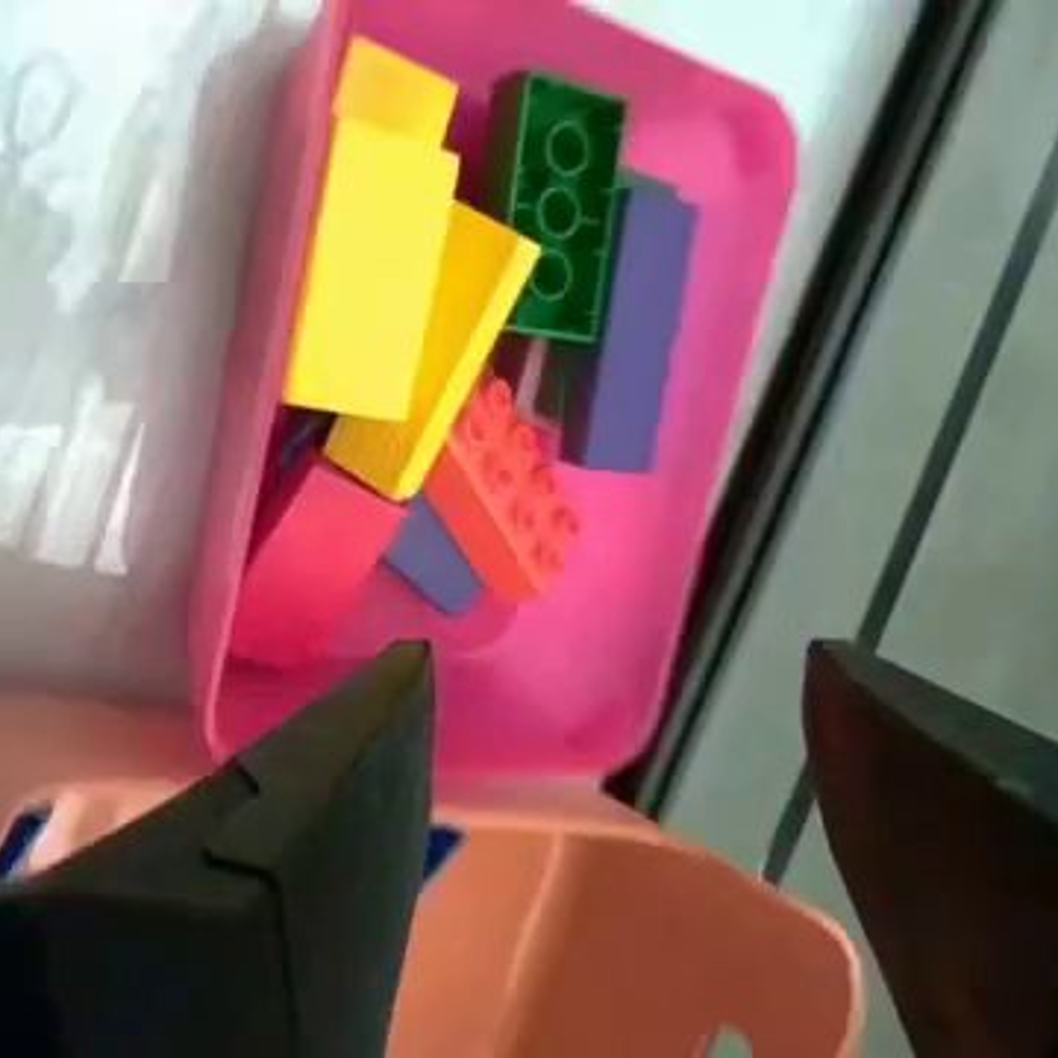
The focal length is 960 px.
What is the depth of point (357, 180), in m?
0.199
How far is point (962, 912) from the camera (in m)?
0.074
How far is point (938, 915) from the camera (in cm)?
7.7
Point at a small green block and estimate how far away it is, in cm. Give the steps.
Location: (553, 119)
Opposite edges: (537, 333), (561, 81)
Size in the image = √((561 − 537)² + (333 − 81)²) = 253 px
Real size ≈ 6.2 cm
Distance = focal length × real size ÷ size in the image = 960 × 6.2 ÷ 253 = 23.5 cm
